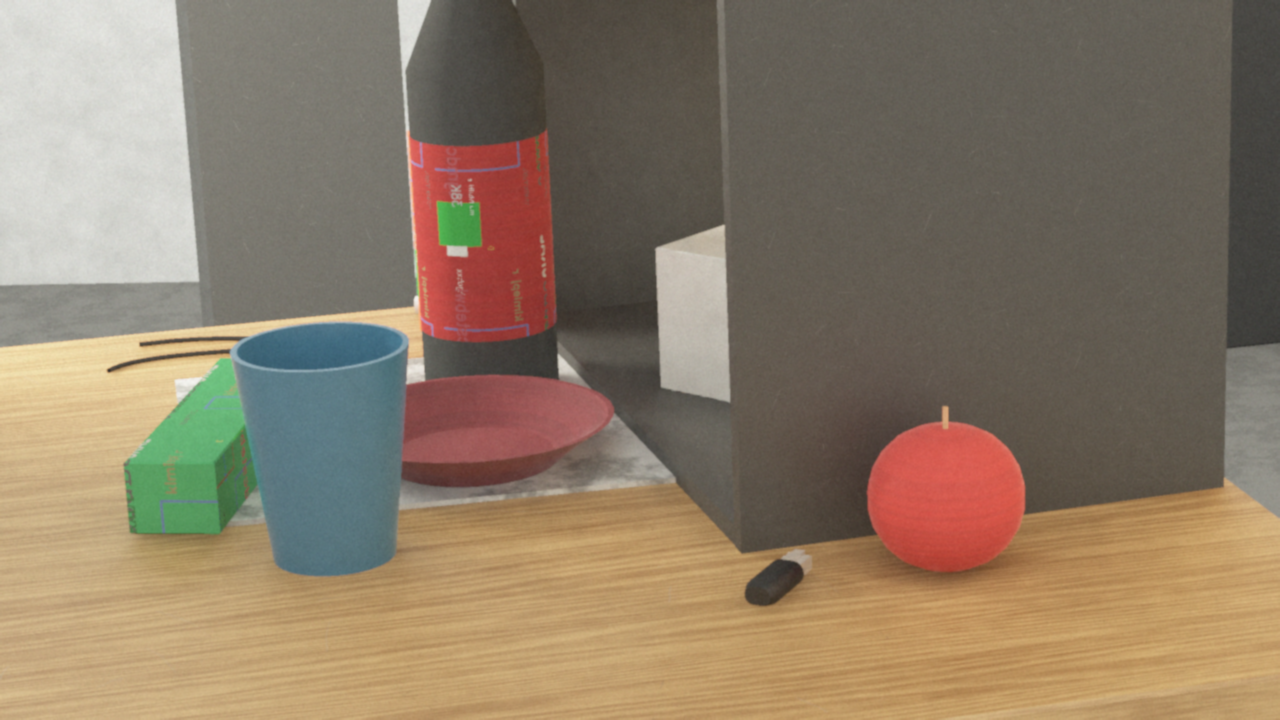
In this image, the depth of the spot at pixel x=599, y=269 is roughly 1.80 m.
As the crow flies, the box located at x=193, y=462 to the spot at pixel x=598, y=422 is 0.22 m.
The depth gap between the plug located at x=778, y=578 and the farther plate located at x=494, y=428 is 0.25 m.
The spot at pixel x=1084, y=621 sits 1.31 m from the camera.
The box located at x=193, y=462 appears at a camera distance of 1.45 m.
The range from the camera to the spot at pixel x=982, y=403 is 1.43 m.
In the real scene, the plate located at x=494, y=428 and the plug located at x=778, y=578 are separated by 0.29 m, point to point.
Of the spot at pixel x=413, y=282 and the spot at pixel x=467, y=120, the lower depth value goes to the spot at pixel x=467, y=120.
